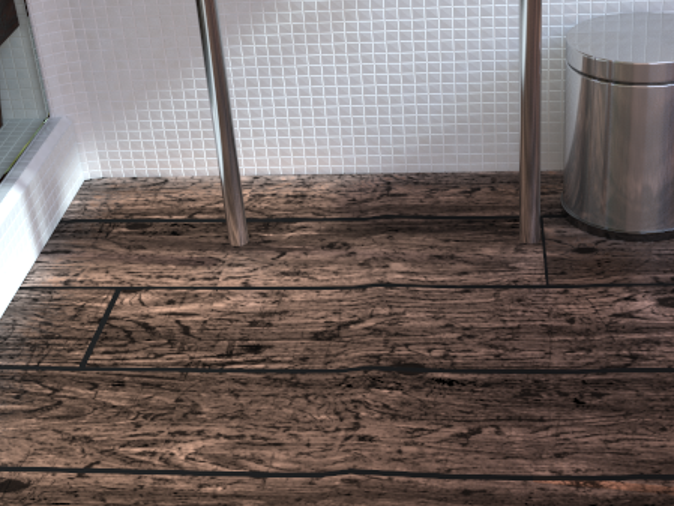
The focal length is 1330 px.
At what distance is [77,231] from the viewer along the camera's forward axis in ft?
6.77

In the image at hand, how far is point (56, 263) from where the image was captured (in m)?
1.98

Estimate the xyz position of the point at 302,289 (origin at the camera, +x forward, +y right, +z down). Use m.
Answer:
(1.86, -0.05, 0.05)

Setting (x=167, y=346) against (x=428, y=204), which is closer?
(x=167, y=346)

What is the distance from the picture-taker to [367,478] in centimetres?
149

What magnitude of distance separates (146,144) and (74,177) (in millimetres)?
130

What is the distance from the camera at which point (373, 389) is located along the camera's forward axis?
5.38 feet

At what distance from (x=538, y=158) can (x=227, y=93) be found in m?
0.43

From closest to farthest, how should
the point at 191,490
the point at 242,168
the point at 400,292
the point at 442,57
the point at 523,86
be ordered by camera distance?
the point at 191,490, the point at 523,86, the point at 400,292, the point at 442,57, the point at 242,168

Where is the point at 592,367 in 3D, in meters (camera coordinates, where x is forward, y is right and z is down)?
(1.65, 0.31, 0.14)

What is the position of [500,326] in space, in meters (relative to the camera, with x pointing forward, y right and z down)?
(1.75, 0.21, 0.10)

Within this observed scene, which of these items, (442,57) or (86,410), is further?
(442,57)

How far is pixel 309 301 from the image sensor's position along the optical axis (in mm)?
1834

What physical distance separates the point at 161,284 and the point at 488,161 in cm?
59

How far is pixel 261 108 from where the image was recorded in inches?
84.2

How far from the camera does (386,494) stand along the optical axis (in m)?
1.47

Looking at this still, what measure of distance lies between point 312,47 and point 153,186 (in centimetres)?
36

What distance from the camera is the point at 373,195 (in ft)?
6.92

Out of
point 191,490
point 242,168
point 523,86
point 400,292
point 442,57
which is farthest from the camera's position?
point 242,168

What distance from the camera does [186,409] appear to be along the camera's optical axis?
1.63 metres

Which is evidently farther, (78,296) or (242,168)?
(242,168)

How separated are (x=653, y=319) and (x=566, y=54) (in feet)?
1.31

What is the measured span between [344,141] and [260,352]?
539 millimetres
